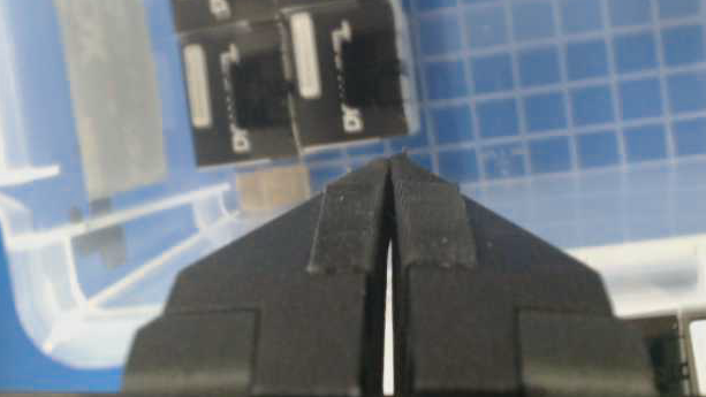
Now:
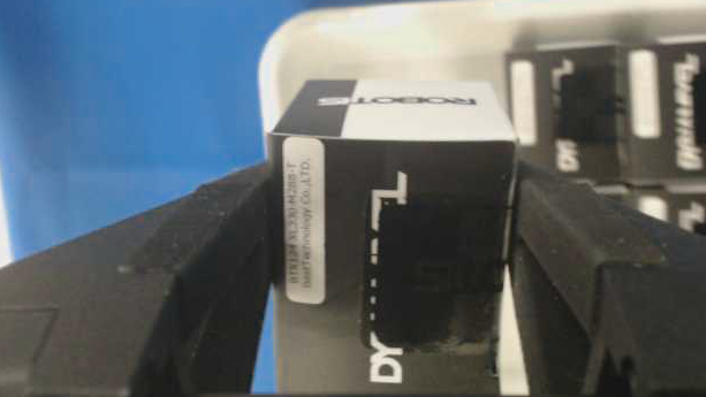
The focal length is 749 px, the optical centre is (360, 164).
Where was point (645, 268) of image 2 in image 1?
on the gripper
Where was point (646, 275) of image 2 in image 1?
on the gripper
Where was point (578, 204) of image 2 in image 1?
on the gripper
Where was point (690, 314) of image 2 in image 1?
on the gripper
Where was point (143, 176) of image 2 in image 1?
out of view
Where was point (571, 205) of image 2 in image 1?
on the gripper
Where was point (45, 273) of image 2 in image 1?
on the gripper
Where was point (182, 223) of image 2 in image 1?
on the gripper
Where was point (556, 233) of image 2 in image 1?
on the gripper
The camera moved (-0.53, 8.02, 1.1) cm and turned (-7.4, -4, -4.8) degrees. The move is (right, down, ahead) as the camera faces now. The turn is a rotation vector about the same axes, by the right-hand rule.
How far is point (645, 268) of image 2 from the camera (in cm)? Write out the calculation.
In image 1: it moves with the camera, so can't triangulate
Depth by eye ≈ 8.9 cm
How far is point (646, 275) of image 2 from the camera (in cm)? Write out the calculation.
In image 1: it moves with the camera, so can't triangulate
Depth by eye ≈ 8.7 cm
